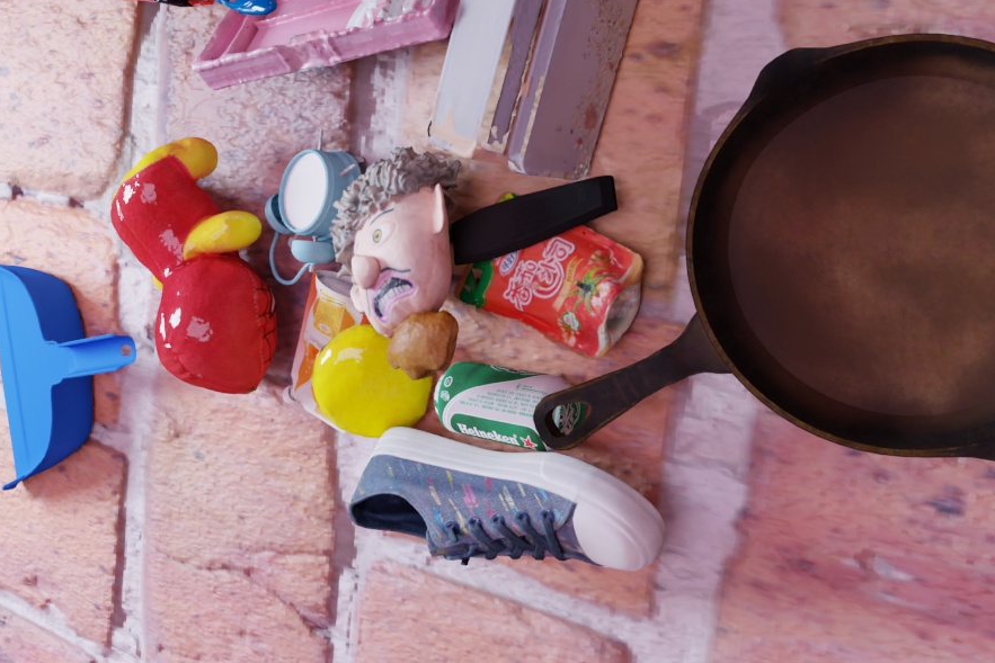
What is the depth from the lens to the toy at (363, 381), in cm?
79.0
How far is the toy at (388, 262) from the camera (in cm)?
73.4
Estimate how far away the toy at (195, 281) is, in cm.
86.3
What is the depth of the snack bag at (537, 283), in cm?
72.2
